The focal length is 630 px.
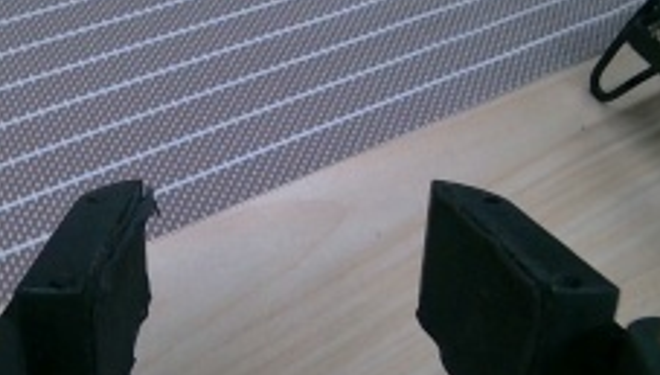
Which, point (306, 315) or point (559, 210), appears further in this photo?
point (559, 210)

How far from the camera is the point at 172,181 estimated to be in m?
0.170

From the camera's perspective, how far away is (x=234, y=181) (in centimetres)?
17.4

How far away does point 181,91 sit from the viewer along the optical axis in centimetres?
18.6

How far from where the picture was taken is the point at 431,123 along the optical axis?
20.0 cm

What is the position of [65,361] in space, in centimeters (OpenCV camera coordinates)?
(-3.1, 2.0, 6.9)

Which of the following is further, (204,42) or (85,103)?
(204,42)

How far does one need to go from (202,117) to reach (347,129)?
1.71 inches

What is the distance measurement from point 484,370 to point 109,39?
15.4 centimetres

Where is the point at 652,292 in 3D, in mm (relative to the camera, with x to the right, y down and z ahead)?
(86, 29, 185)

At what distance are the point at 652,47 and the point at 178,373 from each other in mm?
160

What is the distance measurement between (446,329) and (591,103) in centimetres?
14.7

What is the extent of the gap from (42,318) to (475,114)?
0.531ft

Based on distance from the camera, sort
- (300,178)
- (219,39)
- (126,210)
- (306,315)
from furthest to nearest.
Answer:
(219,39), (300,178), (306,315), (126,210)

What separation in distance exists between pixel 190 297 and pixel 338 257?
41 millimetres

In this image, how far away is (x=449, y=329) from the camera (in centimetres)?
9.6

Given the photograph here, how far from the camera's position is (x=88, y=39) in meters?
0.189

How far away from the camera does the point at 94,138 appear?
17.1cm

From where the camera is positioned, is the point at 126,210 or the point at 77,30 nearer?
the point at 126,210

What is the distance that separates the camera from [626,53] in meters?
0.233

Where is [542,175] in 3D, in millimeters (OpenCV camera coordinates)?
(62, -3, 198)

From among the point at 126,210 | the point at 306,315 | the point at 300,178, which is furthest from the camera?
the point at 300,178

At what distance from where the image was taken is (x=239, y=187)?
0.569ft
